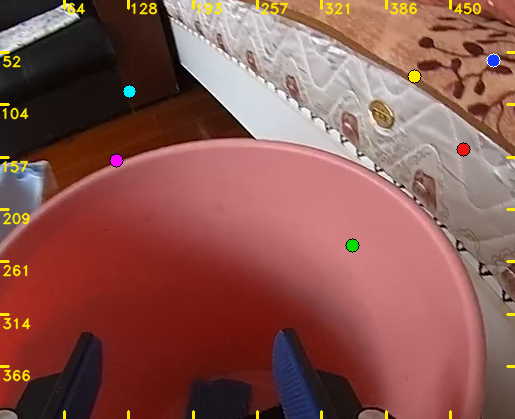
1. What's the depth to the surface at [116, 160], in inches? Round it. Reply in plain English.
From the lens, the surface at [116, 160] is about 46 inches away.
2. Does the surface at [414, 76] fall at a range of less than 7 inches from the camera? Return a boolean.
false
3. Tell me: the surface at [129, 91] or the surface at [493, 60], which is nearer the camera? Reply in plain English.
Weighing the surface at [129, 91] against the surface at [493, 60] for camera distance, the nearer is the surface at [493, 60].
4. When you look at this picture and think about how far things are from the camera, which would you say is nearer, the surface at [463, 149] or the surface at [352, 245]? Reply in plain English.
Comparing the surface at [463, 149] with the surface at [352, 245], the nearer to the camera is the surface at [352, 245].
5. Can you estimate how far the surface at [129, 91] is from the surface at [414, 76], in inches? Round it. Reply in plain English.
Measured in 3D, the distance from the surface at [414, 76] to the surface at [129, 91] is 43 inches.
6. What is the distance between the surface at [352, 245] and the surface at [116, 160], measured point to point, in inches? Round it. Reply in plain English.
Measured point to point, the surface at [352, 245] and the surface at [116, 160] are 42 inches apart.
